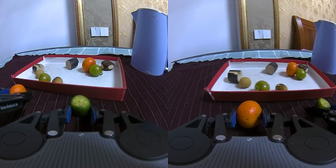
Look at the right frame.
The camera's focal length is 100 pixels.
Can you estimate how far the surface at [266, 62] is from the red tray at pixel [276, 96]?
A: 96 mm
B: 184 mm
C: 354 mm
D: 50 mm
B
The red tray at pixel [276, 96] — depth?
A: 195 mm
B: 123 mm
A
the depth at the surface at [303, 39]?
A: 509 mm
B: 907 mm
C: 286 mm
B
